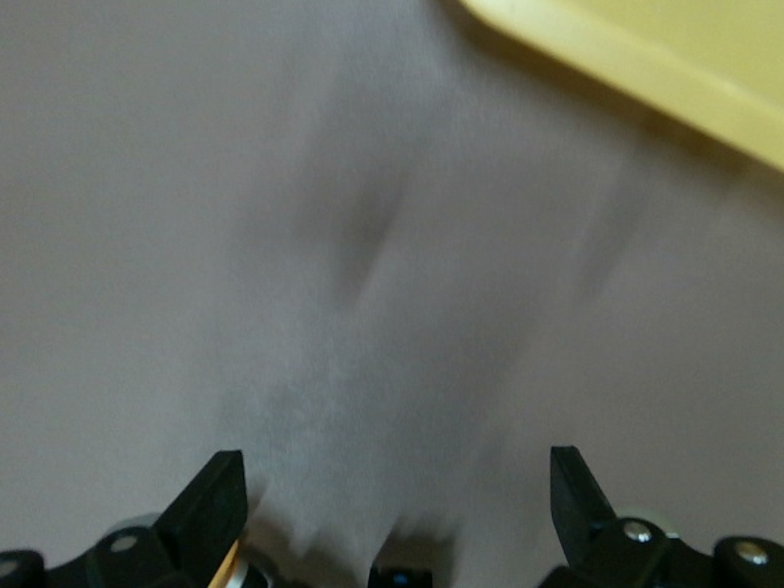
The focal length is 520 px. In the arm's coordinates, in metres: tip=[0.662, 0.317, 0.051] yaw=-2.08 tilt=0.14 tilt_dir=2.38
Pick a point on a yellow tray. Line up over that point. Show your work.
Yellow tray: at (732, 36)
Where the gripper would land: (409, 382)
Offset right in the picture ≈ 0.116 m
Offset up in the picture ≈ 0.131 m
Picture right, in the arm's axes = (cos(yaw), sin(yaw)) = (cos(-2.08), sin(-2.08)) = (-0.487, -0.873)
Picture up, in the arm's axes = (-sin(yaw), cos(yaw)) = (0.873, -0.487)
Move = offset right × picture right + offset up × picture up = 0.116 × (-0.487, -0.873) + 0.131 × (0.873, -0.487) = (0.058, -0.165) m
Goal = tip + move = (0.662, 0.317) + (0.058, -0.165) = (0.720, 0.152) m
Length of the move = √(0.058² + (-0.165)²) = 0.175 m
Already lined up (within 0.02 m)? 0.175 ≥ 0.02, so no
